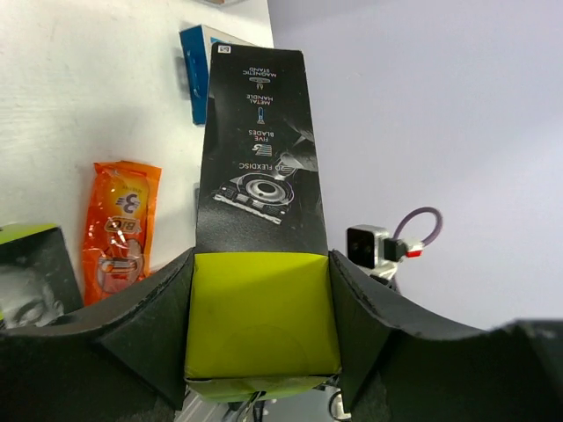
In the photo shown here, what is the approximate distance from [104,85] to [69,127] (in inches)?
2.27

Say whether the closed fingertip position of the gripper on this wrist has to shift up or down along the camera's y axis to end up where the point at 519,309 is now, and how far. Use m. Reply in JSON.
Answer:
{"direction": "down", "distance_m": 0.170}

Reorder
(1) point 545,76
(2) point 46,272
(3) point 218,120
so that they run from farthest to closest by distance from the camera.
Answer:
(1) point 545,76
(2) point 46,272
(3) point 218,120

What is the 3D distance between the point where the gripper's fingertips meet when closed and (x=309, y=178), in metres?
0.040

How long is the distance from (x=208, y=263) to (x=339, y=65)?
645 mm

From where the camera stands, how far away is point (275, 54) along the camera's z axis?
20.5 cm

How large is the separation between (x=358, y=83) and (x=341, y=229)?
30.8cm

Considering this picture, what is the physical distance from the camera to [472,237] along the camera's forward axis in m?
0.670

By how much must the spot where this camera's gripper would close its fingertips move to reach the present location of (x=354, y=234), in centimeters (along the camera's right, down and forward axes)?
(8.6, 0.4, 22.8)

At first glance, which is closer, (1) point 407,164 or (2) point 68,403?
(2) point 68,403

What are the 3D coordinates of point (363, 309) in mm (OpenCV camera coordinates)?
(20, 22, 81)

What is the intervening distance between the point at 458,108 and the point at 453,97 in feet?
0.074

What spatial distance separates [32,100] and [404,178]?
0.613 metres

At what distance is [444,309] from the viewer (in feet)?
2.425

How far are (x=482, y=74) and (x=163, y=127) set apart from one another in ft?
1.752

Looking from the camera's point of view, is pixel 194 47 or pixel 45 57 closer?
pixel 45 57

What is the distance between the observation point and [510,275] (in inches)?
26.09

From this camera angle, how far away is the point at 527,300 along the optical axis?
663mm

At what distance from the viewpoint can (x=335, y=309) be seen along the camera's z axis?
117mm

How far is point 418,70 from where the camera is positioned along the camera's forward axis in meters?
0.621

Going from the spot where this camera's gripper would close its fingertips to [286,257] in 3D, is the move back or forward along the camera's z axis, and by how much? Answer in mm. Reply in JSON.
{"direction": "back", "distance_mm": 19}

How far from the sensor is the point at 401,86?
0.641 metres

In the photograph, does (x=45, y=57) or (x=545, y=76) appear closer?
(x=45, y=57)

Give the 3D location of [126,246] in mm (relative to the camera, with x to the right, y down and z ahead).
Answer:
(-145, 30, 325)

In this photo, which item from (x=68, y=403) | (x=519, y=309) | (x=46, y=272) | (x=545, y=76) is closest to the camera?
(x=68, y=403)

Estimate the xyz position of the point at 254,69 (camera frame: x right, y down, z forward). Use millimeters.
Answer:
(-14, -82, 195)

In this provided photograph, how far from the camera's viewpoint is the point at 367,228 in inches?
14.90
